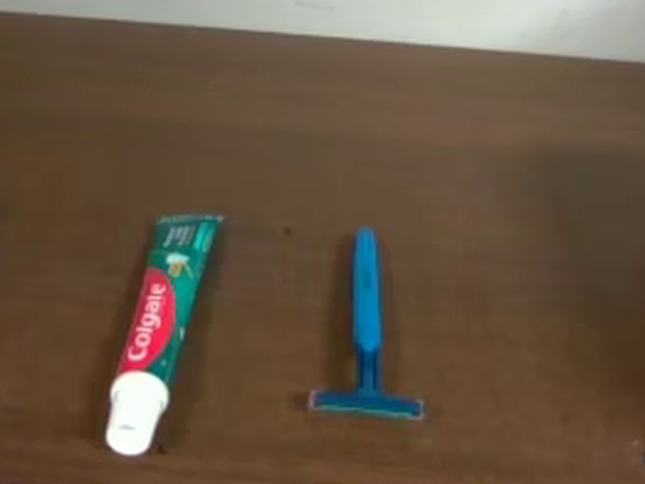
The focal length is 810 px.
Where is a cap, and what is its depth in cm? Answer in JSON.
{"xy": [139, 396], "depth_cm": 28.6}
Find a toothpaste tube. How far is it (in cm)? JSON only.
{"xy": [184, 233], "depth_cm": 38.0}
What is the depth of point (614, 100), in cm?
55.7
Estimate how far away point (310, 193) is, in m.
0.438
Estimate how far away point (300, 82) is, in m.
0.557
